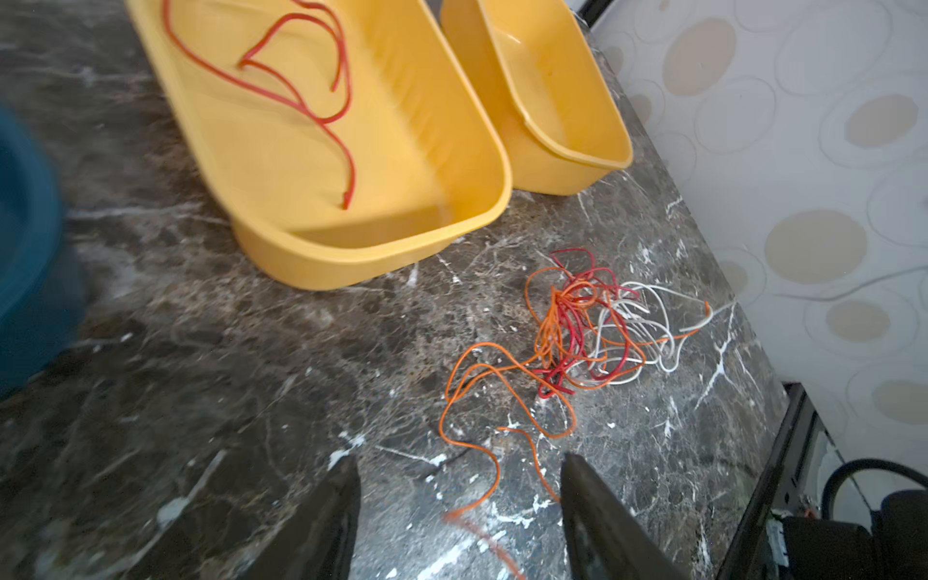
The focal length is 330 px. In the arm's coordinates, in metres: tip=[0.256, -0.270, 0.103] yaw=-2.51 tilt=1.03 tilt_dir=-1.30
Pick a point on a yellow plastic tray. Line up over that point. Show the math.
Yellow plastic tray: at (417, 134)
Spot straight below the gripper: (365, 472)
Error right in the picture ≈ 0.010 m
Error up in the picture ≈ 0.220 m
Picture right, in the arm's axes = (cos(yaw), sin(yaw)) = (cos(-2.51), sin(-2.51)) = (-0.807, -0.590)
Picture up, in the arm's axes = (-sin(yaw), cos(yaw)) = (0.590, -0.807)
Move = error right × picture right + error up × picture up = 0.010 × (-0.807, -0.590) + 0.220 × (0.590, -0.807) = (0.122, -0.183) m
Target = tip + move = (0.256, -0.270) + (0.122, -0.183) = (0.378, -0.453) m
Distance to move = √(0.122² + (-0.183)²) = 0.220 m
Lined up to begin with (within 0.02 m)? 0.220 ≥ 0.02, so no
